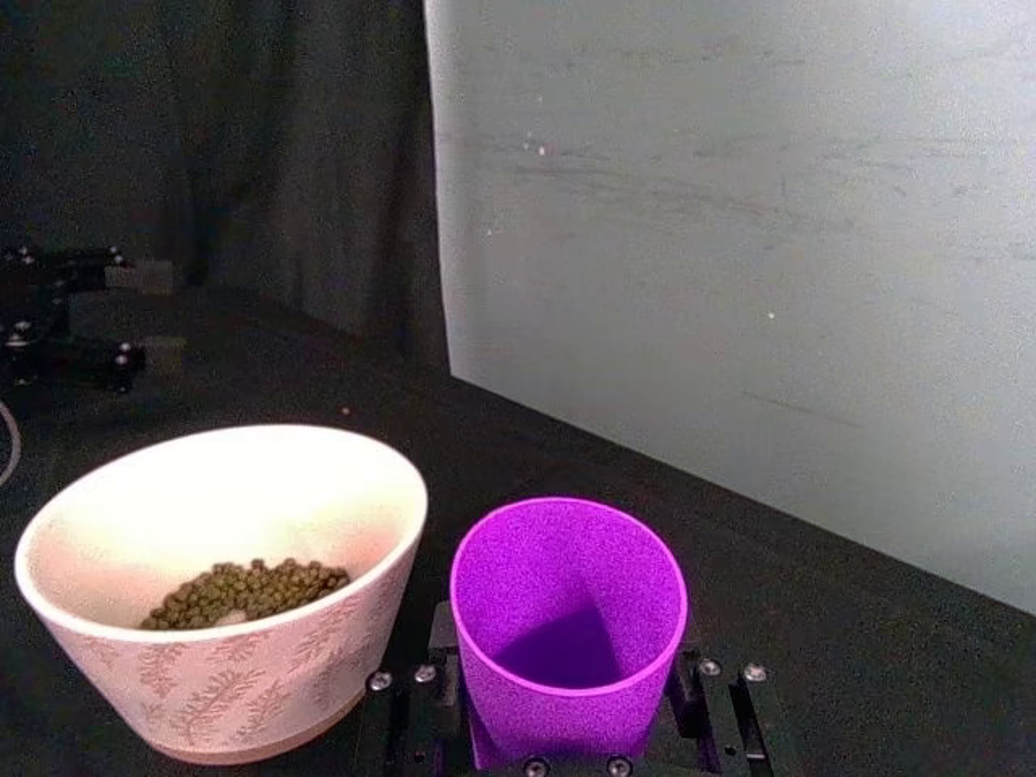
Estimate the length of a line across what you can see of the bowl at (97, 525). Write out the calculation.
Physical size ≈ 13.1 cm
Edge pixels: (102, 693), (383, 444)
Apparent size = √((383 − 102)² + (693 − 444)²) = 375 px
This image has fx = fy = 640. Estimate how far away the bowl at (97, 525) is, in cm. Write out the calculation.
Distance from the camera = focal length × physical size / apparent size = 640 × 13.1 / 375 = 22.4 cm
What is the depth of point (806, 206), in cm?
61.7
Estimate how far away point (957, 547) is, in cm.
60.8
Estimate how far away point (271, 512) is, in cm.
29.1
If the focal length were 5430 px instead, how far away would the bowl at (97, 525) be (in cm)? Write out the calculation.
Distance from the camera = focal length × physical size / apparent size = 5430 × 13.1 / 375 = 189.7 cm
